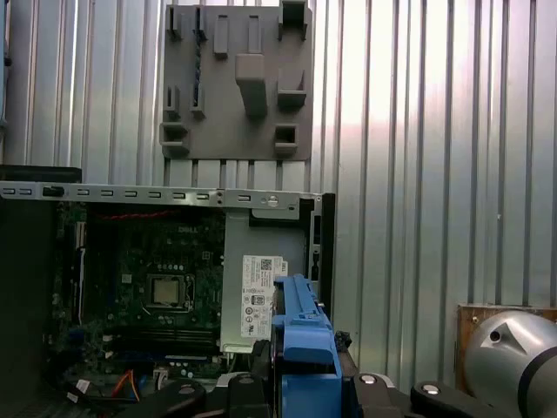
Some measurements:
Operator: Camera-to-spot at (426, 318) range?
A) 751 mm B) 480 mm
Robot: B) 480 mm
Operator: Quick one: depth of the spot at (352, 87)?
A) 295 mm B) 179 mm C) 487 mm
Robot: C) 487 mm
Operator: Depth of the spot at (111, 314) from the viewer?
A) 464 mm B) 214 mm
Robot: A) 464 mm
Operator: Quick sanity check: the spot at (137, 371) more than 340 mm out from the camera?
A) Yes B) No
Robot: A) Yes
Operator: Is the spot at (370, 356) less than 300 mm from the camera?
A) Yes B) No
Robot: B) No
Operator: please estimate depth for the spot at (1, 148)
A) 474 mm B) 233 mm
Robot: A) 474 mm
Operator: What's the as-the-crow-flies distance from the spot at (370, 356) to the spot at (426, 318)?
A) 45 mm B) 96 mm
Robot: B) 96 mm
